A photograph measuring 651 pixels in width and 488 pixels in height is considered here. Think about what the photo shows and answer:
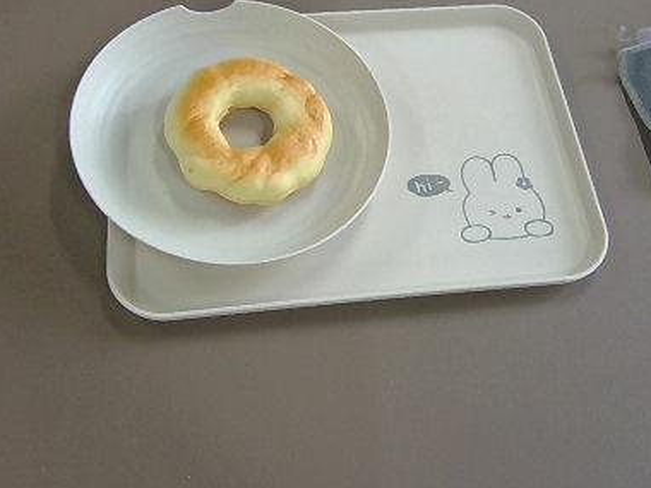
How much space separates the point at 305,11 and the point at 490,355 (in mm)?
282

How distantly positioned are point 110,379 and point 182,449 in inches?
2.28

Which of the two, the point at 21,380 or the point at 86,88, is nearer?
the point at 21,380

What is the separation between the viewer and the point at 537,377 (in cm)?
46.9

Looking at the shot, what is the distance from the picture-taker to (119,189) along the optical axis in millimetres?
484

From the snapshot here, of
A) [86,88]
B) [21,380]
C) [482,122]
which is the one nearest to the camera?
[21,380]

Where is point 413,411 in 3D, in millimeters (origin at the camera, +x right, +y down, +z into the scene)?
(50, 94, 457)

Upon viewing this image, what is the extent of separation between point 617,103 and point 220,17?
285 millimetres

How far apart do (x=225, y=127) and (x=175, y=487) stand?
221 mm

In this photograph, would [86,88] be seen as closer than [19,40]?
Yes

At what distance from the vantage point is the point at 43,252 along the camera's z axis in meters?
0.486

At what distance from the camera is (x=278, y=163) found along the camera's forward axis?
0.483 meters

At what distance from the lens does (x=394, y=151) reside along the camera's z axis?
529 mm

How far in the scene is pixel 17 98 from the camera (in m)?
0.533

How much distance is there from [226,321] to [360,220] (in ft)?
0.345

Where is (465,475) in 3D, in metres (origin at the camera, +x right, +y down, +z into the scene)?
(0.076, 0.126, 0.443)

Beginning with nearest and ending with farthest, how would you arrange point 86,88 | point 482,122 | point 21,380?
point 21,380, point 86,88, point 482,122

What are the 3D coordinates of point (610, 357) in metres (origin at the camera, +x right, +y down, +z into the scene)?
(0.169, 0.067, 0.477)

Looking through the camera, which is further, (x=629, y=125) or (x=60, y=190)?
(x=629, y=125)

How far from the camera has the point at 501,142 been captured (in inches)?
21.14

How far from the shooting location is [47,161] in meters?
0.512

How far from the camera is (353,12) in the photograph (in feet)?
1.875

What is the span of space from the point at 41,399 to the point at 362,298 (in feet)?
0.619
